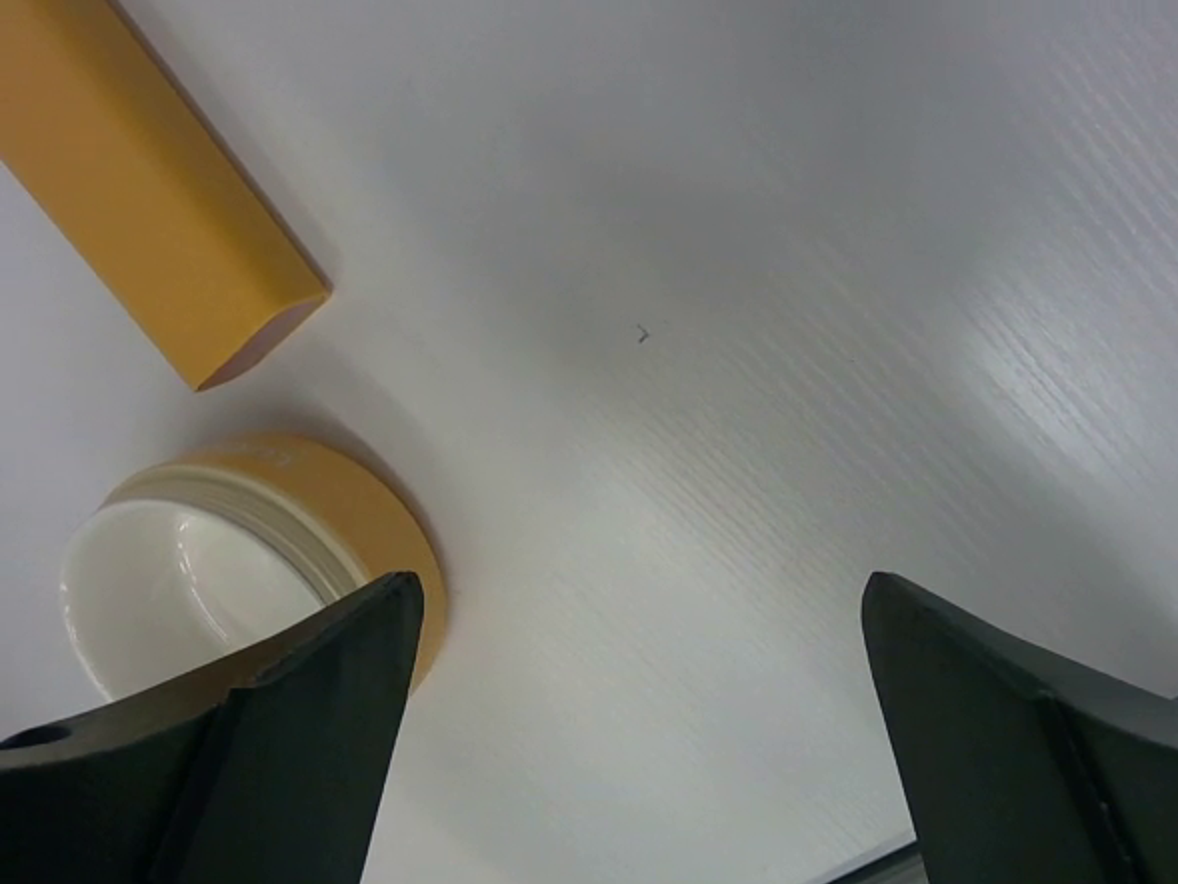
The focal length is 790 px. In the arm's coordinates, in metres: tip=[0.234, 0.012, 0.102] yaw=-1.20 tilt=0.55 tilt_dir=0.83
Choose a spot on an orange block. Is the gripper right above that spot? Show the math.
Orange block: pixel (105, 141)
Going straight down, the gripper lands at: (725, 439)
Offset right in the image ≈ -0.170 m
Offset up in the image ≈ 0.084 m
Image right, in the arm's axes = (cos(yaw), sin(yaw)) = (cos(-1.20), sin(-1.20)) = (0.362, -0.932)
Image up, in the arm's axes = (-sin(yaw), cos(yaw)) = (0.932, 0.362)
Move = offset right × image right + offset up × image up = -0.170 × (0.362, -0.932) + 0.084 × (0.932, 0.362) = (0.017, 0.189) m
New position = tip + move = (0.234, 0.012) + (0.017, 0.189) = (0.251, 0.201) m
Distance to move = √(0.017² + 0.189²) = 0.190 m
Lined up (within 0.02 m)? 0.190 ≥ 0.02, so no
